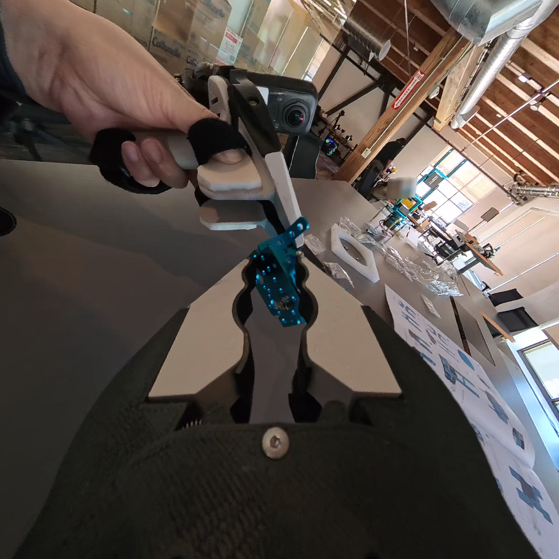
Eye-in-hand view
The distance between the camera and point (x=63, y=153) comes out to 61.1 in.
The distance between the lens and point (x=194, y=375) is 2.7 in.
Seen from the camera, point (x=187, y=117) lies at a depth of 5.9 in.
The camera depth at point (x=6, y=205) is 6.6 in.
Looking through the camera, point (x=466, y=71) is about 152.8 in away.
